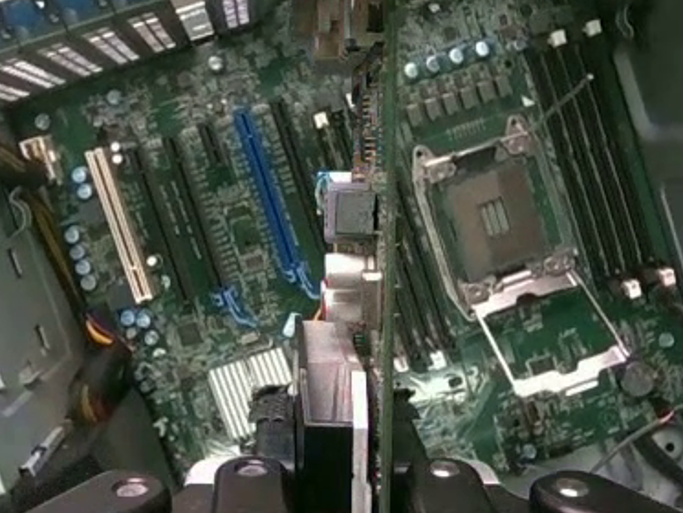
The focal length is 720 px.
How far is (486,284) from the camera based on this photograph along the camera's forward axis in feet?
1.349

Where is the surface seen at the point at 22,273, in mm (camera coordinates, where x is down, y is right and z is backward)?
(9, -153, -337)

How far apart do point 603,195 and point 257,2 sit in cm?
22.0

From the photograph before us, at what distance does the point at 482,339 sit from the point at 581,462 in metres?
0.094

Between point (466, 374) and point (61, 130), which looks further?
point (466, 374)

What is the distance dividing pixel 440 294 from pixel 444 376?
4.7cm

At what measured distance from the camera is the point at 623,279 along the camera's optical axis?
41.3 centimetres

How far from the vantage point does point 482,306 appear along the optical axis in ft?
1.325

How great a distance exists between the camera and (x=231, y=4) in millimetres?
325

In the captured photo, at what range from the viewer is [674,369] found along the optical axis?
1.422ft

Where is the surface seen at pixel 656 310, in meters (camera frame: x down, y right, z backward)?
(0.030, 0.180, -0.427)

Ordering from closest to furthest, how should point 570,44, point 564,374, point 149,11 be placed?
1. point 149,11
2. point 564,374
3. point 570,44

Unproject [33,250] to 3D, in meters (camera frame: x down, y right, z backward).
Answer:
(-0.003, -0.158, -0.360)

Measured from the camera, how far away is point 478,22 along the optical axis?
398 millimetres

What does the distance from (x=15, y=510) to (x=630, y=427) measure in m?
0.335

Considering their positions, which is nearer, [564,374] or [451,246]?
[564,374]

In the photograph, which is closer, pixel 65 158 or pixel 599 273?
pixel 65 158

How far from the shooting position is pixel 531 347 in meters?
0.422

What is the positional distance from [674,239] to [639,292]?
39 millimetres

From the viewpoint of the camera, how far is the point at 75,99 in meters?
0.380

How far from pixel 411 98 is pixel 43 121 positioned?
202 millimetres

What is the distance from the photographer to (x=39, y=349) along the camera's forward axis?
33.1 cm

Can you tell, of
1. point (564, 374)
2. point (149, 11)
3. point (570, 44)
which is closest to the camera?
point (149, 11)
